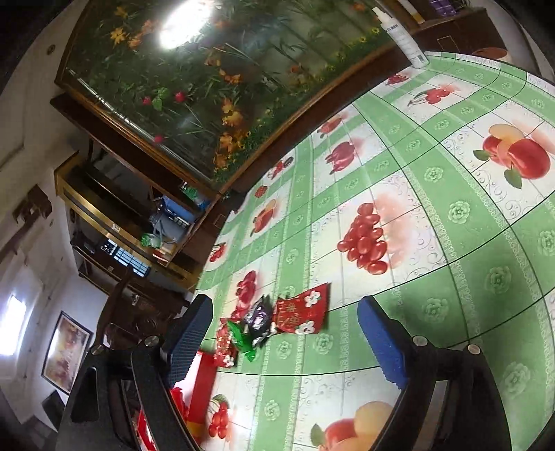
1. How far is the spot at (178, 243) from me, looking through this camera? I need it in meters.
Around 1.729 m.
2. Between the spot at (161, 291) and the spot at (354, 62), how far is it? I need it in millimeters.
Around 3720 mm.
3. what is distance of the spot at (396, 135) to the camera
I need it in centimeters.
Around 24.3 cm.
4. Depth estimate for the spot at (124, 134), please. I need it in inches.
Around 43.4 in.
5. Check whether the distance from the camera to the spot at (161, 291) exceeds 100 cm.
Yep.
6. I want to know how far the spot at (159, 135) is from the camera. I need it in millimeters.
Around 1211 mm.
